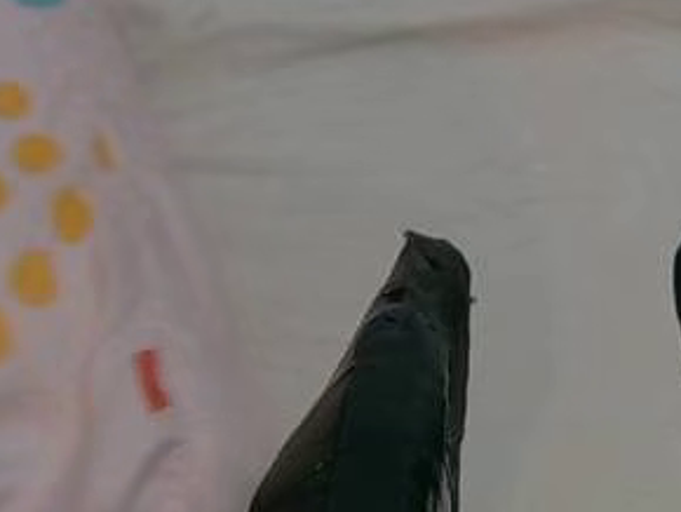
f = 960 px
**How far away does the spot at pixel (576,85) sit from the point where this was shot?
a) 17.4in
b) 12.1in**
a) 17.4in

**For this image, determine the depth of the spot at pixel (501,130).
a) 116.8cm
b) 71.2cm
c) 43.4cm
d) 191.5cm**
c) 43.4cm

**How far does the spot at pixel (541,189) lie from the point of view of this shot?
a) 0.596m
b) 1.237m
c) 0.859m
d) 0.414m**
d) 0.414m

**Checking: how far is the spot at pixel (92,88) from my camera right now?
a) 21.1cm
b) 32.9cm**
b) 32.9cm

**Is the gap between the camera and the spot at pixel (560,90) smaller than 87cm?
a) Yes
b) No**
a) Yes

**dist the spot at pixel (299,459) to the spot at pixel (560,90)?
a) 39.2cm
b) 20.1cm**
a) 39.2cm

